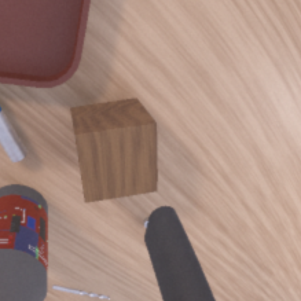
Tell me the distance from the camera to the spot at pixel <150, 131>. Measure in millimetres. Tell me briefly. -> Somewhere near 192 mm.
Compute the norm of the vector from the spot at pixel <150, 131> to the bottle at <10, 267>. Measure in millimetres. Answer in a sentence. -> That's roughly 115 mm.
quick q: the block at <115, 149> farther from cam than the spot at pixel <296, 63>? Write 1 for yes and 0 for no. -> 0
